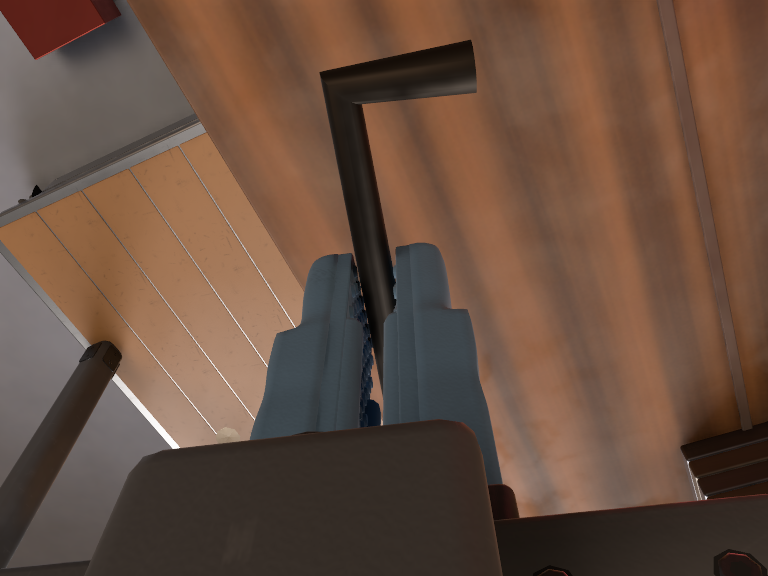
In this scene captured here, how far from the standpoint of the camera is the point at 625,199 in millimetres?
308

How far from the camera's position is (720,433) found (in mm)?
392

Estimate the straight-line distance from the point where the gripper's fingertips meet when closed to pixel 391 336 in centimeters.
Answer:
3.8

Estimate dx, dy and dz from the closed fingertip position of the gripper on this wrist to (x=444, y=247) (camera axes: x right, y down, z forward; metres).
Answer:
(0.031, -0.023, 0.165)

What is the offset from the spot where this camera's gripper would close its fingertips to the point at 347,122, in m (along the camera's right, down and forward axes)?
(-0.007, -0.034, -0.033)

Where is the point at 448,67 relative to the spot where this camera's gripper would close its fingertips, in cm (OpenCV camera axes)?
(1.2, -4.3, -3.9)

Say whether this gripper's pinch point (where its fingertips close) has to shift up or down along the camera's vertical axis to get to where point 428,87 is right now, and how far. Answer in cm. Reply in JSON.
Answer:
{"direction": "up", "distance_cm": 4.0}

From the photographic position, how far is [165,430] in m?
1.28

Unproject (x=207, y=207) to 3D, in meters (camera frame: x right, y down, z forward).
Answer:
(-0.280, -0.128, 1.019)

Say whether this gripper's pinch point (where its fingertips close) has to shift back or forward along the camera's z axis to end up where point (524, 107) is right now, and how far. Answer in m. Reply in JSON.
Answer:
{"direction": "forward", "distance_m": 0.126}

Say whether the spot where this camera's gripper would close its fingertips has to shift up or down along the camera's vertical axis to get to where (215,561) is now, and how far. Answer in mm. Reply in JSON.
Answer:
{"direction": "down", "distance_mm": 18}

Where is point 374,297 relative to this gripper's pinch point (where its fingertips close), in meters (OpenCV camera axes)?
(-0.002, 0.000, -0.011)

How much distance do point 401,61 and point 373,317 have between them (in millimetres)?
58

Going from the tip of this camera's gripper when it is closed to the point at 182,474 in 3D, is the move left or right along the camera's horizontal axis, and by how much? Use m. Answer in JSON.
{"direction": "left", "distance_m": 0.017}

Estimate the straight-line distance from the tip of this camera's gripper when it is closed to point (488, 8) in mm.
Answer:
162

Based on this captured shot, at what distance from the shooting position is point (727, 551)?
64mm

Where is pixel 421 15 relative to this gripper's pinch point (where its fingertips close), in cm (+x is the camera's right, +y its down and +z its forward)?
(1.6, -11.4, 10.6)

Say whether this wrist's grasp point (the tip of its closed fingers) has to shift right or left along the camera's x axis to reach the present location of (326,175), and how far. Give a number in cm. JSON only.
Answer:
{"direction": "left", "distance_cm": 2.7}

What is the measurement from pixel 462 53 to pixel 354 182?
0.107ft
